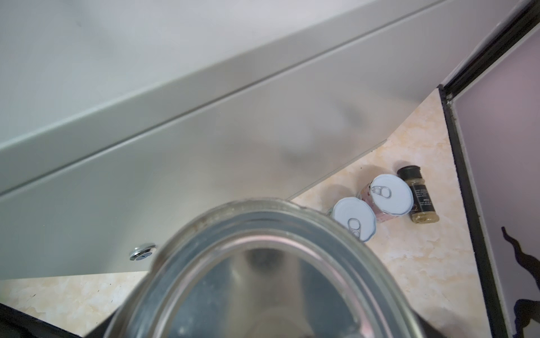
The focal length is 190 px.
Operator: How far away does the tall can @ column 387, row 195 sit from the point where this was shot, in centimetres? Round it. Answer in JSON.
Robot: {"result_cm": 35}
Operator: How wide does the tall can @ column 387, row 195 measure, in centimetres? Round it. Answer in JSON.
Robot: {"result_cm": 8}
